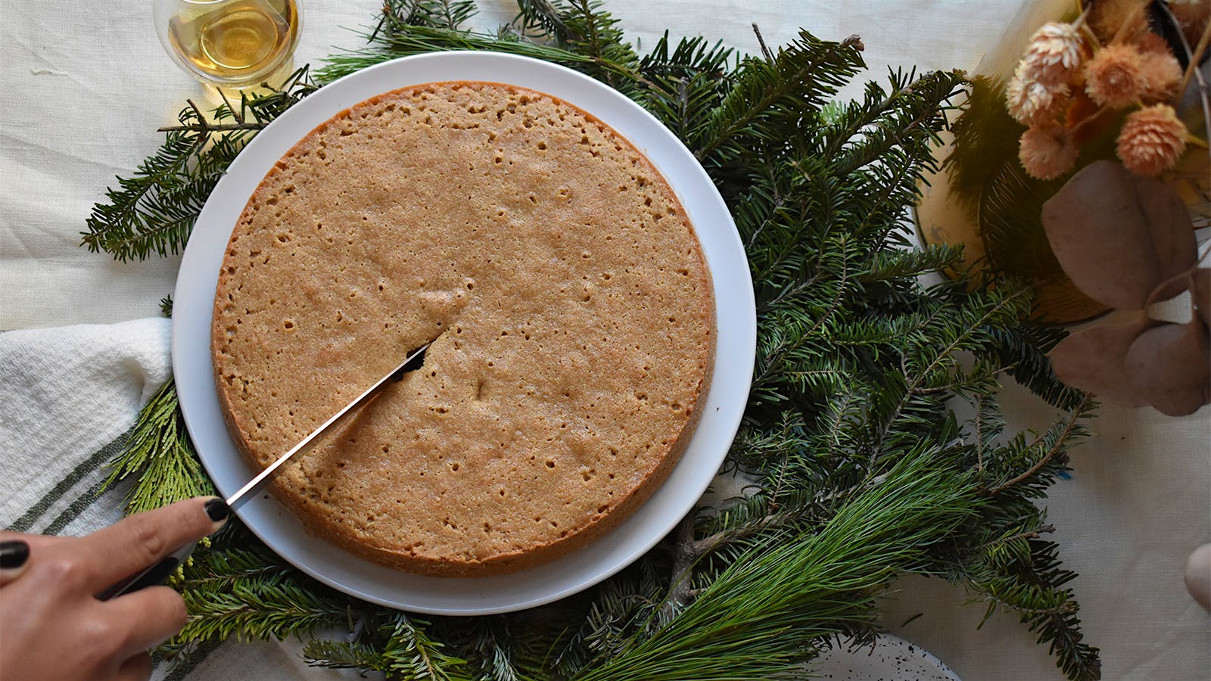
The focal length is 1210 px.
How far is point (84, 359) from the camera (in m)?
0.583
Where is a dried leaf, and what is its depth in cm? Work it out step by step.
Position in the image: (1119, 234)
Opposite edges: (1055, 195), (1181, 272)
Apparent size = √((1181 - 1055)² + (272 - 195)²) = 148 px
Real size ≈ 5.7 cm
Distance = focal length × real size / apparent size = 1210 × 5.7 / 148 = 46.6 cm
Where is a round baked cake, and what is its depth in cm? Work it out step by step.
Position in the image: (496, 315)
Opposite edges: (223, 264), (706, 388)
Apparent size = √((706 - 223)² + (388 - 264)²) = 499 px
Real size ≈ 23.7 cm
Distance = focal length × real size / apparent size = 1210 × 23.7 / 499 = 57.5 cm
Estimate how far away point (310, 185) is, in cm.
57.8
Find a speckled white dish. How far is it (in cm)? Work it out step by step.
Position in the image: (540, 576)
Opposite edges: (172, 352), (754, 328)
Apparent size = √((754 - 172)² + (352 - 328)²) = 582 px
Real size ≈ 28.3 cm
Distance = focal length × real size / apparent size = 1210 × 28.3 / 582 = 58.8 cm
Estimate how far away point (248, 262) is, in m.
0.574
